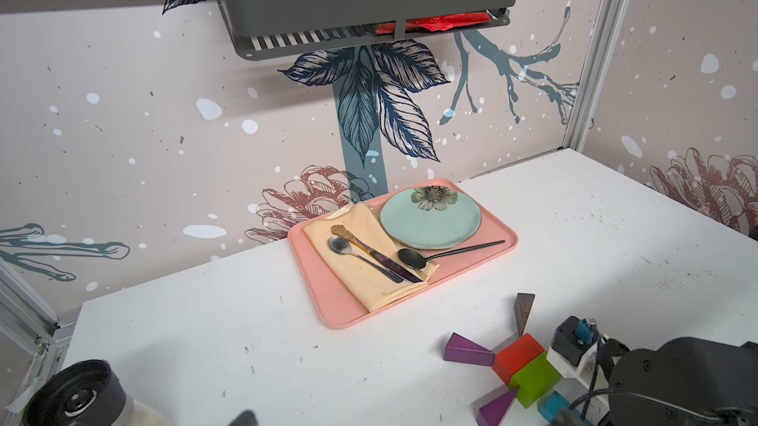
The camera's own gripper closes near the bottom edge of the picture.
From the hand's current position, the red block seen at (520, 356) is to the right.
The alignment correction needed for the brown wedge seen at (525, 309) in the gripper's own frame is 177mm to the right and 206mm down.
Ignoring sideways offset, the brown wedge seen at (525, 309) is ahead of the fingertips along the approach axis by 310mm.
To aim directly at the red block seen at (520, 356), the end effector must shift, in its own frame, down.
